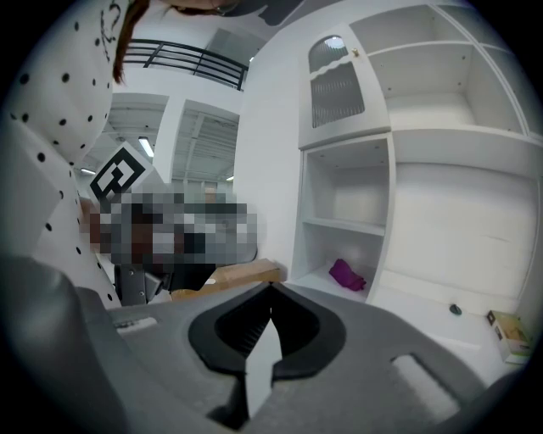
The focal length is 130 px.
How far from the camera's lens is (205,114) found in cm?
142.5

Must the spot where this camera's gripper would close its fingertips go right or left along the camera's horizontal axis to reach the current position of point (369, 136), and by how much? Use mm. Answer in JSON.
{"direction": "right", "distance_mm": 254}

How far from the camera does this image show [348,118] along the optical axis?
273 millimetres

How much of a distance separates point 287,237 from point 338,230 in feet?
1.125

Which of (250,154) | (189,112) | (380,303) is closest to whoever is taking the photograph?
(380,303)

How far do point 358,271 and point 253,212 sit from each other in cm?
93.9

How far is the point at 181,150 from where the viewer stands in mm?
2725

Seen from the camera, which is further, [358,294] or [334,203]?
[334,203]

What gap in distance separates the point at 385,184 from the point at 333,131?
0.986ft

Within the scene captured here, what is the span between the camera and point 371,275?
0.422m

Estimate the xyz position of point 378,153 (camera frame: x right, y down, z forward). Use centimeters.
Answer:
(31.9, -19.7, 30.0)

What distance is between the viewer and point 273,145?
92.4cm

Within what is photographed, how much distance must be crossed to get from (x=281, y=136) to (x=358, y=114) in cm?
70.0

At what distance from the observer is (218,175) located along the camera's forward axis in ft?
15.209

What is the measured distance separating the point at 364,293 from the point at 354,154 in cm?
47.7

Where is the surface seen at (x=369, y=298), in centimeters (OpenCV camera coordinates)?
(25.4, 21.4, 25.8)

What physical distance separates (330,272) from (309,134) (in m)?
0.549

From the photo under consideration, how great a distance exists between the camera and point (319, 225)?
510mm

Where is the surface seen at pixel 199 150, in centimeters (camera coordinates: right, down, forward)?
(-195.5, -179.6, 291.7)

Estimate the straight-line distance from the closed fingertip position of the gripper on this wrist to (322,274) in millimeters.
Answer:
494

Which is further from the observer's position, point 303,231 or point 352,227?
point 303,231

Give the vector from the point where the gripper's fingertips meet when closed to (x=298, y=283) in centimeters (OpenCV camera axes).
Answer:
(10.0, 19.3, 33.8)

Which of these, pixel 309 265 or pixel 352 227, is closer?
pixel 352 227

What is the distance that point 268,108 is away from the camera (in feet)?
3.197

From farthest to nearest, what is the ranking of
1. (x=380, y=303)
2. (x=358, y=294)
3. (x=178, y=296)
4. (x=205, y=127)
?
1. (x=205, y=127)
2. (x=178, y=296)
3. (x=358, y=294)
4. (x=380, y=303)

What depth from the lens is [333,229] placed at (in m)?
0.580

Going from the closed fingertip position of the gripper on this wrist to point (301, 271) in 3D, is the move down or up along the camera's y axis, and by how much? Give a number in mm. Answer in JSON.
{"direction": "down", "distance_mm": 159}
